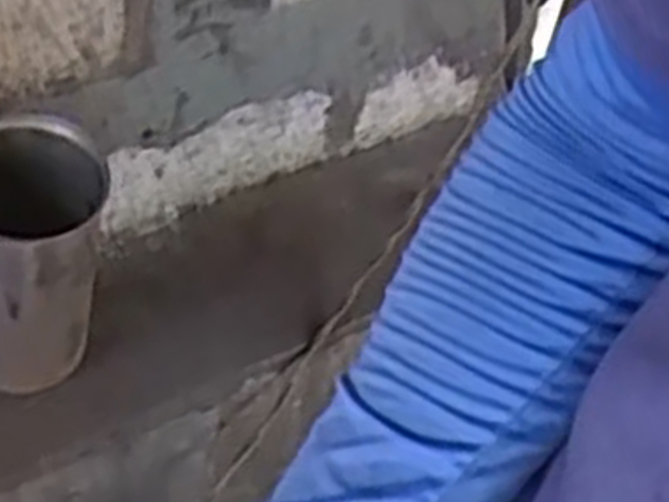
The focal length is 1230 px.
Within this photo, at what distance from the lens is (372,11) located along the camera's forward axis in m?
1.203

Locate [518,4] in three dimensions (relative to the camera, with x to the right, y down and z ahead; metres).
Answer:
(0.163, -0.221, 1.161)

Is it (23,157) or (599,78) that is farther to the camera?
(23,157)

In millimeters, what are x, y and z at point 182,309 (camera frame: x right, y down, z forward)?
(-141, 53, 1127)

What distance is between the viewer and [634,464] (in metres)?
0.351

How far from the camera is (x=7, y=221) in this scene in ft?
3.069

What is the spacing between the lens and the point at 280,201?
1.270 metres

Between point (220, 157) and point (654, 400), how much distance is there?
0.907 meters

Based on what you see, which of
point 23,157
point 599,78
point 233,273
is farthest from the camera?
point 233,273

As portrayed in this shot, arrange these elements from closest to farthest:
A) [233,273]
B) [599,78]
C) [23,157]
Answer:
1. [599,78]
2. [23,157]
3. [233,273]

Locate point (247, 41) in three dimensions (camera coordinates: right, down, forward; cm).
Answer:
(-7.9, -18.6, 111.6)

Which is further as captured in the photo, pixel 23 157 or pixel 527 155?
pixel 23 157

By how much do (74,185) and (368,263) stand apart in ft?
1.003

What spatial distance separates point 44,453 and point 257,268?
11.36 inches

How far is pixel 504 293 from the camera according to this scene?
1.398ft

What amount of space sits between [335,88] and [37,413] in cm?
44.5

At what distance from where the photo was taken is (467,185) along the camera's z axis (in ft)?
1.449

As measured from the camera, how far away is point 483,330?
0.424 meters

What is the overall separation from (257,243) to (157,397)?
0.221 meters

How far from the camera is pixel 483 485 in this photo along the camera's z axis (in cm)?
41.6

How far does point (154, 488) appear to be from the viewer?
112.3cm

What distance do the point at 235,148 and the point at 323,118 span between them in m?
0.102
